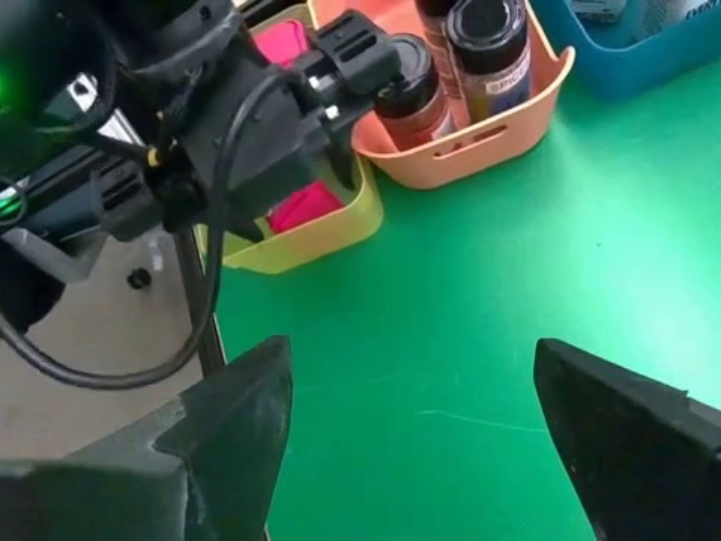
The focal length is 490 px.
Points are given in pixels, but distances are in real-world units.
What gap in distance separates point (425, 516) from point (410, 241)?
0.186 meters

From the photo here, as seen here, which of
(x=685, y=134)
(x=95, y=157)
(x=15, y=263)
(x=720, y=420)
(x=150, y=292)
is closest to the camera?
(x=720, y=420)

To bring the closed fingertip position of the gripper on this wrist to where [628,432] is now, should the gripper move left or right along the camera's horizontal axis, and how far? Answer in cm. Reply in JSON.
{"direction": "right", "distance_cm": 2.9}

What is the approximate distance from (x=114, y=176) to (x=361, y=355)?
194 mm

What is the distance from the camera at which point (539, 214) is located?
334 millimetres

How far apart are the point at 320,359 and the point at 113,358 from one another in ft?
4.377

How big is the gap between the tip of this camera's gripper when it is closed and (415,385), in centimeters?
23.1

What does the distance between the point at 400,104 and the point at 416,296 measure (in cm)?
13.4

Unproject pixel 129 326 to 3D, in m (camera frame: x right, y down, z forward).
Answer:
(-0.698, 0.171, 1.484)

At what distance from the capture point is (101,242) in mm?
1039

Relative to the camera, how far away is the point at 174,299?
1.452m

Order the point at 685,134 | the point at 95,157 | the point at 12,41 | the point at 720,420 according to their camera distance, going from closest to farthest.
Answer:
1. the point at 720,420
2. the point at 12,41
3. the point at 685,134
4. the point at 95,157

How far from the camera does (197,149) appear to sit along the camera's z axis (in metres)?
0.218

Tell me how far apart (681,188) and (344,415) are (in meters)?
0.268

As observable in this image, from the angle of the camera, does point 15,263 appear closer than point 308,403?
No

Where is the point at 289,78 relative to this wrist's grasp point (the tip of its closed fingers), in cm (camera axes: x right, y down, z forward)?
(-4.3, -10.1, 10.0)

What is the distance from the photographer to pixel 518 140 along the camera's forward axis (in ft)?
1.047

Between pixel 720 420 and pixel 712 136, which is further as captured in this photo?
pixel 712 136

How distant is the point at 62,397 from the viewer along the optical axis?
58.82 inches

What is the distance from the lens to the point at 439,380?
32.6 centimetres

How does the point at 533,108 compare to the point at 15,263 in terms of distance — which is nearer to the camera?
the point at 533,108

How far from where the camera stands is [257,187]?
0.214 m

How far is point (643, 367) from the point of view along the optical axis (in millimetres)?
286

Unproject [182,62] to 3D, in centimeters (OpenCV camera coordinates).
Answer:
(-7.5, -8.8, 20.7)

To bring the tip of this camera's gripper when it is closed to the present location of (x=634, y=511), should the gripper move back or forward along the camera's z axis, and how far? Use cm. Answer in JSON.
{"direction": "back", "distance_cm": 3.6}

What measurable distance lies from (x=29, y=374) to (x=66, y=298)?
26.6 centimetres

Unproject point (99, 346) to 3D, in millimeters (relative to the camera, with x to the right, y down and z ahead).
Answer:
(-800, 233, 1503)
